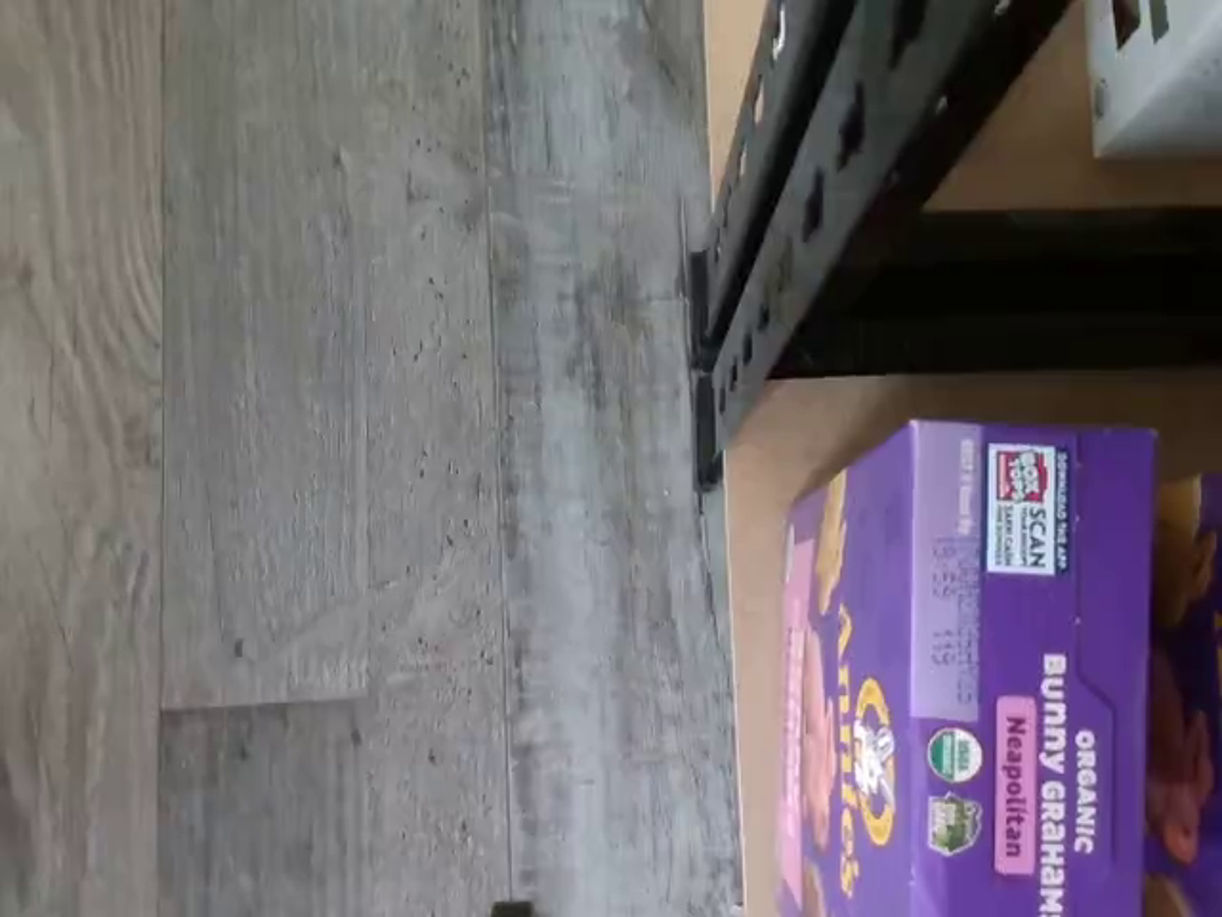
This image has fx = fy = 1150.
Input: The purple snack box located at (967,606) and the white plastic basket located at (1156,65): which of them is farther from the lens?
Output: Measured from the camera, the farther of the purple snack box located at (967,606) and the white plastic basket located at (1156,65) is the white plastic basket.
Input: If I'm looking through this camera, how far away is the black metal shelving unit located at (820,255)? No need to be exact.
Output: The distance from the camera to the black metal shelving unit located at (820,255) is 23 centimeters.
